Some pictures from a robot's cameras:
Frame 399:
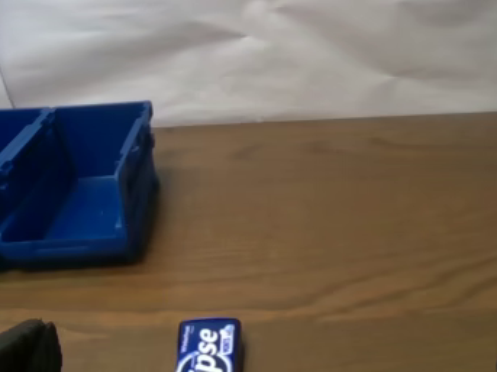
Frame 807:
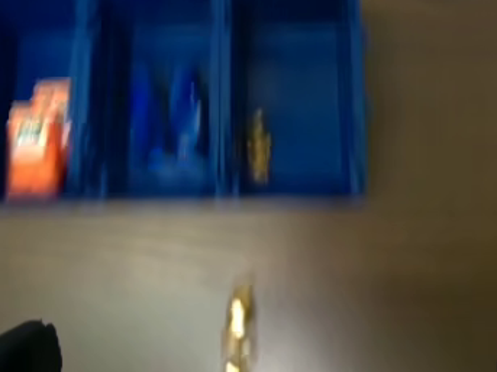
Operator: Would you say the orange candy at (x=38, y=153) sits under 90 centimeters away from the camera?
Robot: yes
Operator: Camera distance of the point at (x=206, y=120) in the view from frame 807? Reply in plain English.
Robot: The camera is 39.0 centimeters from the point at (x=206, y=120) in the view from frame 807.
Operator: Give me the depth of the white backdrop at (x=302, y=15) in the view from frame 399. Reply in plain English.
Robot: 55.4 centimeters from the camera.
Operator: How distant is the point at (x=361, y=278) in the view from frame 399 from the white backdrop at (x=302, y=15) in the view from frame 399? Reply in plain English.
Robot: Straight line: 33.7 centimeters.
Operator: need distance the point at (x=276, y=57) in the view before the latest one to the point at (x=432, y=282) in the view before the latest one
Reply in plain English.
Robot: About 34.4 centimeters.
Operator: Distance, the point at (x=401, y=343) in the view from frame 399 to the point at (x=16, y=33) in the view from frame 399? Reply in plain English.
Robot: I'd say 52.6 centimeters.
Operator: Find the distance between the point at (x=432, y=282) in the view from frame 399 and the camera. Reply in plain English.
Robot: Somewhere near 35.0 centimeters.
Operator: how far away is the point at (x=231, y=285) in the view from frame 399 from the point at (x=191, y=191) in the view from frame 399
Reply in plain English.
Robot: approx 14.7 centimeters
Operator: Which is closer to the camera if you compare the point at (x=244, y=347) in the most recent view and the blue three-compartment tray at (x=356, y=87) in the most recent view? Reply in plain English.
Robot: The blue three-compartment tray at (x=356, y=87) in the most recent view, it seems.
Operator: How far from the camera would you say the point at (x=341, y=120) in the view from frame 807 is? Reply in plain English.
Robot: About 39.1 centimeters from the camera.
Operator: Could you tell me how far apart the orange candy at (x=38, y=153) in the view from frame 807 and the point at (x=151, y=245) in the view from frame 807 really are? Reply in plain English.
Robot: roughly 11.3 centimeters
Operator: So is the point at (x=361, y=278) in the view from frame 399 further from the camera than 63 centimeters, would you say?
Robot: no
